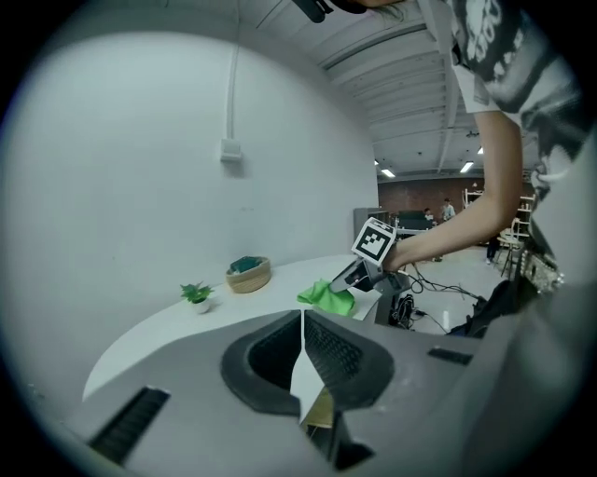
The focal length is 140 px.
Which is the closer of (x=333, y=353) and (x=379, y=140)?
(x=333, y=353)

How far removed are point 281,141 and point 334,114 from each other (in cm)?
80.8

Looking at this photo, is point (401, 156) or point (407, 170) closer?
point (401, 156)

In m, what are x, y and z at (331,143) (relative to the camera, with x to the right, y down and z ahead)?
(0.259, -0.793, 1.021)

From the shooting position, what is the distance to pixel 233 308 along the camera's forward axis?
0.404 m

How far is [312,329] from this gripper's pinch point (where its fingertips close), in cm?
2.2

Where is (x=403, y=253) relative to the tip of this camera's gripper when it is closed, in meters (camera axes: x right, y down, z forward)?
(0.200, -0.024, 0.136)

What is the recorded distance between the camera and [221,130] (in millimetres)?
492

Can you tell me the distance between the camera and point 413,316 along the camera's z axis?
1310 millimetres

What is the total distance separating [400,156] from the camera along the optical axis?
10.043 ft

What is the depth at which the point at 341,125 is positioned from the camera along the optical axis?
1.121 m

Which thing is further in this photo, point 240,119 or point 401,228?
point 401,228

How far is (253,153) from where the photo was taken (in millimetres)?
610

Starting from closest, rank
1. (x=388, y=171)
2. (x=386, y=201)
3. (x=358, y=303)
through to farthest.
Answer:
(x=358, y=303)
(x=388, y=171)
(x=386, y=201)

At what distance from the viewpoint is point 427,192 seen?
3.510 m

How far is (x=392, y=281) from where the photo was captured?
26.1 centimetres

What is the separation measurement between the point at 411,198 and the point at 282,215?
508.6 centimetres

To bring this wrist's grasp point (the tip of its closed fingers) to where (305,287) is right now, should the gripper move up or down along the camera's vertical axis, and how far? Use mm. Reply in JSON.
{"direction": "down", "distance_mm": 130}

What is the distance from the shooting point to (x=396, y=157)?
3180 millimetres

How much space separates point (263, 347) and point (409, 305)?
167.2 cm

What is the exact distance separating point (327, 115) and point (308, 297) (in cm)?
139.0

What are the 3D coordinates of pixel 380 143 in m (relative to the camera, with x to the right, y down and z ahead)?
(1.852, -2.225, 2.644)

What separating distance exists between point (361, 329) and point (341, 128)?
1.585 meters

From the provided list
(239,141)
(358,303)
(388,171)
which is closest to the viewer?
(358,303)

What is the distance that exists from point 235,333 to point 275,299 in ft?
1.391

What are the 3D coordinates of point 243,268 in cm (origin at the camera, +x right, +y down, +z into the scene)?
(-21.9, 11.5, 51.9)

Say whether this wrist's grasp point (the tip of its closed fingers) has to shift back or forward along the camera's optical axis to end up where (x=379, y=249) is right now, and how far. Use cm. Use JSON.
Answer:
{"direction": "forward", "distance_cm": 13.6}
